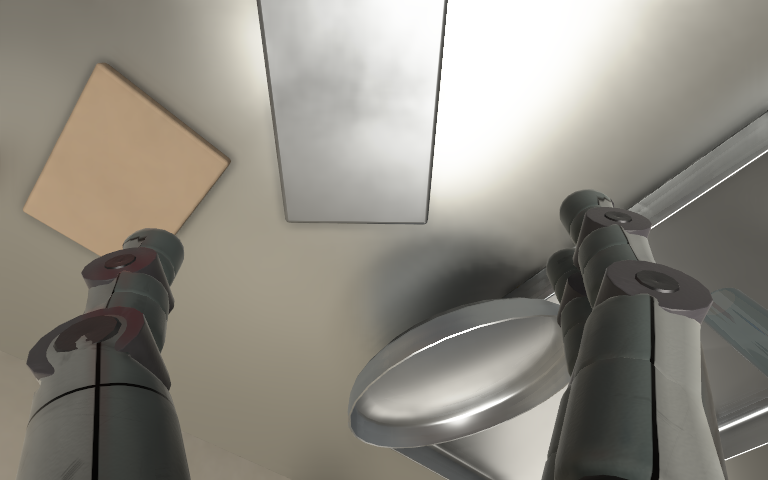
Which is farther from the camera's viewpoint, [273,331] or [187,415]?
[187,415]

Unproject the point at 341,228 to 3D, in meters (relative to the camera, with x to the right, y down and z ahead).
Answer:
(-0.037, -0.010, 0.308)

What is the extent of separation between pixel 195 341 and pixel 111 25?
0.934 ft

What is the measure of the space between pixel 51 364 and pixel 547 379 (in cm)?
41.2

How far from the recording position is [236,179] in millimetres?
285

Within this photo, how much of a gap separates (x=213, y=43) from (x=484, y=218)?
0.785ft

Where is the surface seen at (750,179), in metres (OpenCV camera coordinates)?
(0.294, -0.049, 0.285)

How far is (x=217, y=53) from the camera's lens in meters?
0.240

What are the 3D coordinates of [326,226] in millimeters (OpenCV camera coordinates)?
(-50, -12, 307)

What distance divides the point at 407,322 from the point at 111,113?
298mm

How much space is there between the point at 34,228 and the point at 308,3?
300 mm

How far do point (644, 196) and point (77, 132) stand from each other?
0.441 metres

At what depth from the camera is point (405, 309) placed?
35.4cm

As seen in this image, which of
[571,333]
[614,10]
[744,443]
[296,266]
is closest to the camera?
[571,333]

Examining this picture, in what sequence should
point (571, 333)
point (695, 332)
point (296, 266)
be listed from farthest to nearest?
point (296, 266) → point (571, 333) → point (695, 332)

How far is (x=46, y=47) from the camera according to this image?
0.779 ft

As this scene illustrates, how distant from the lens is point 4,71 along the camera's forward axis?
0.801ft

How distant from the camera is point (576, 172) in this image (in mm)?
285

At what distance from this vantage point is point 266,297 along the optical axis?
13.57 inches

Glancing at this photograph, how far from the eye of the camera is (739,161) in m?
0.251

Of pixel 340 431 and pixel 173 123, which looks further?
pixel 340 431

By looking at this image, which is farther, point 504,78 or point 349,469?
point 349,469

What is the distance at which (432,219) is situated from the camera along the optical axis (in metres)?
0.304
